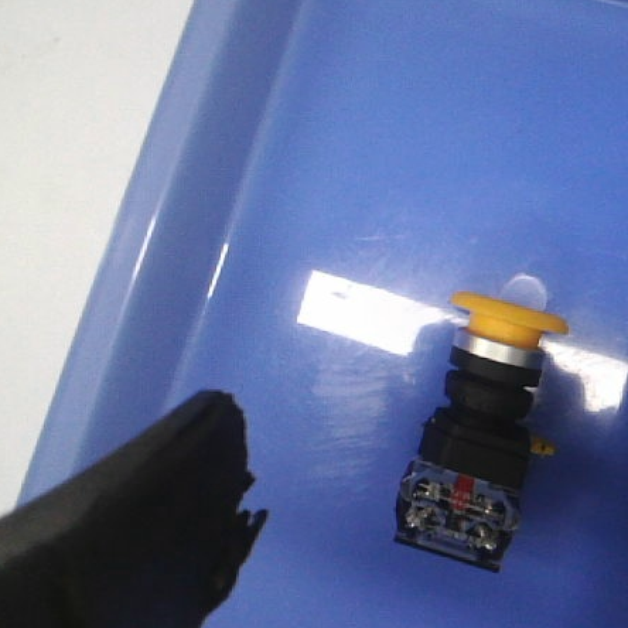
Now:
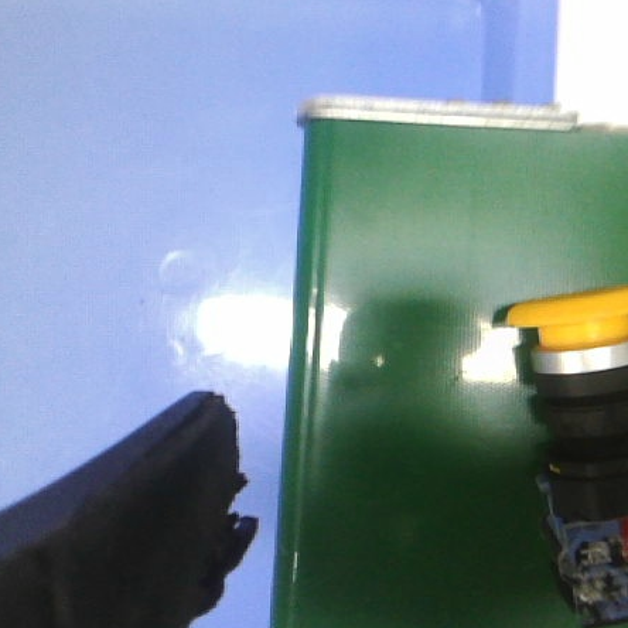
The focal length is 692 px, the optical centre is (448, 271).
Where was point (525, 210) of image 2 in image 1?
out of view
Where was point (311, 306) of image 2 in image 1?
out of view
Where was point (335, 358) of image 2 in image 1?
out of view
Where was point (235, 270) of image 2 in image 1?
[581, 308]
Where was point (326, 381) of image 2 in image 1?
out of view
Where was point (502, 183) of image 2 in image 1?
out of view
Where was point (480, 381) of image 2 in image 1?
out of view
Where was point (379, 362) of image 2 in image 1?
out of view
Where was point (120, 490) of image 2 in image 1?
on the gripper
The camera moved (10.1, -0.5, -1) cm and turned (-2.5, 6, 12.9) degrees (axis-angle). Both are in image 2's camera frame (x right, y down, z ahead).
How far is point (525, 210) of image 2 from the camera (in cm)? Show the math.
In image 1: out of view, so can't triangulate
Depth by eye ≈ 19.8 cm
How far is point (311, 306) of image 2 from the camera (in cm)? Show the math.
In image 1: out of view, so can't triangulate
Depth by eye ≈ 19.5 cm
